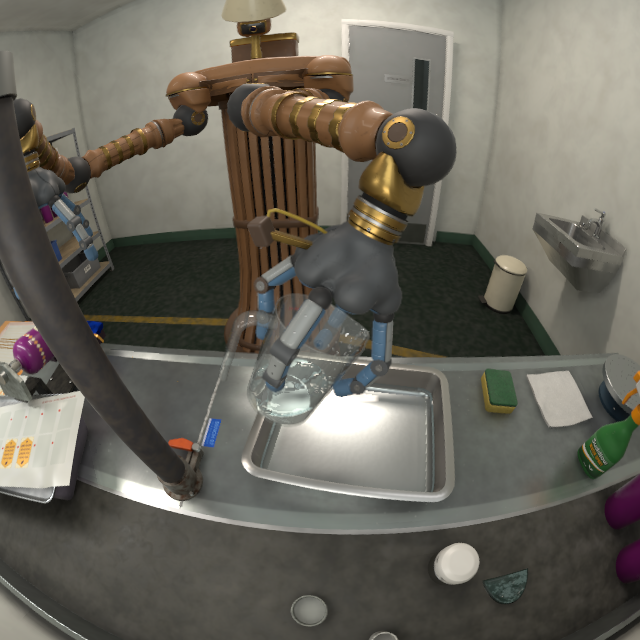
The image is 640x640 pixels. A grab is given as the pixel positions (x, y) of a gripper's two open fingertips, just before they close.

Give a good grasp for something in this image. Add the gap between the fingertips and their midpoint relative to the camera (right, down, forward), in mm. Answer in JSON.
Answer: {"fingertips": [[479, 396], [515, 412]], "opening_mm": 88, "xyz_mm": [365, 174, 546]}

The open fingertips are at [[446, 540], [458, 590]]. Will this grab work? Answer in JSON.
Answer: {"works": true}

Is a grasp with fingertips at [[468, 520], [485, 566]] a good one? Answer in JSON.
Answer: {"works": false, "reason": "misses"}

